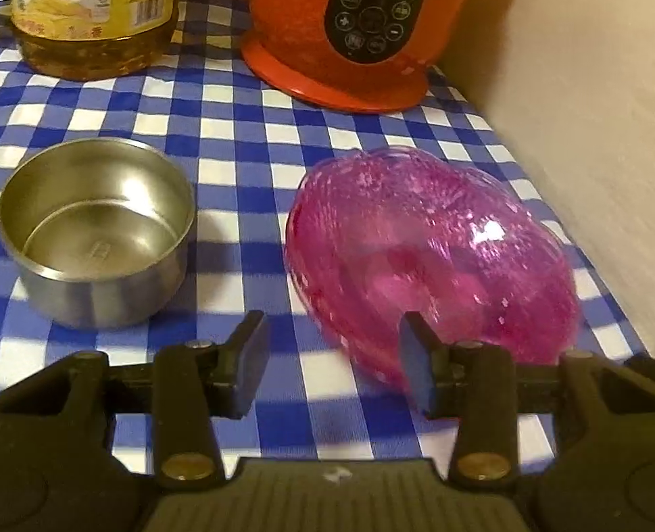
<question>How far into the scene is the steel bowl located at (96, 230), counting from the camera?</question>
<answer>11.6 in</answer>
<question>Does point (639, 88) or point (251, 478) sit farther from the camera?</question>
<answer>point (639, 88)</answer>
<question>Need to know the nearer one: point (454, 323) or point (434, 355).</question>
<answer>point (434, 355)</answer>
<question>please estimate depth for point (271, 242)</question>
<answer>12.9 in</answer>
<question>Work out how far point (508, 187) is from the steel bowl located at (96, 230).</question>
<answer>13.6 in</answer>
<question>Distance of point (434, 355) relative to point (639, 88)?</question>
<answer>14.1 in</answer>
